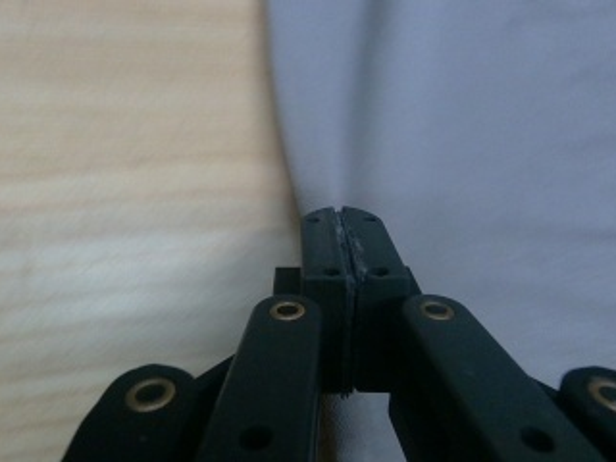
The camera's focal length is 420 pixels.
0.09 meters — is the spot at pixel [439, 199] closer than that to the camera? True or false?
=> false
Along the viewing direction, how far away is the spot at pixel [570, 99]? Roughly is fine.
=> approx. 0.19 meters
